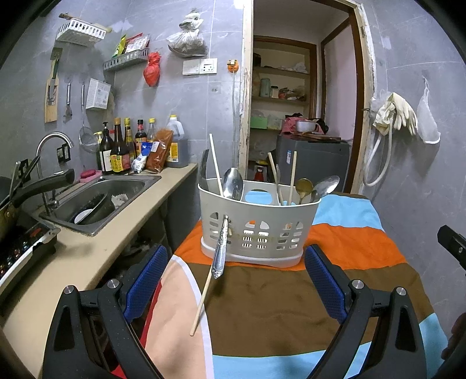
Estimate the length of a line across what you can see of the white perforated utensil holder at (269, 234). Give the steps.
Physical span ≈ 17.0 cm
Edges: (201, 216), (309, 229)
Span in the image = √((309 − 201)² + (229 − 216)²) = 109 px
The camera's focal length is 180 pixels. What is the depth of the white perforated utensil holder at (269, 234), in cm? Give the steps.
Distance from the camera = focal length × physical span / span in the image = 180 × 17.0 / 109 = 28.1 cm
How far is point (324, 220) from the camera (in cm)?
41.4
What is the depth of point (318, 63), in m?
1.498
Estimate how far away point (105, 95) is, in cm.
61.7
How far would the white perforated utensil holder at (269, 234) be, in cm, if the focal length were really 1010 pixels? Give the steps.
Distance from the camera = focal length × physical span / span in the image = 1010 × 17.0 / 109 = 157.5 cm
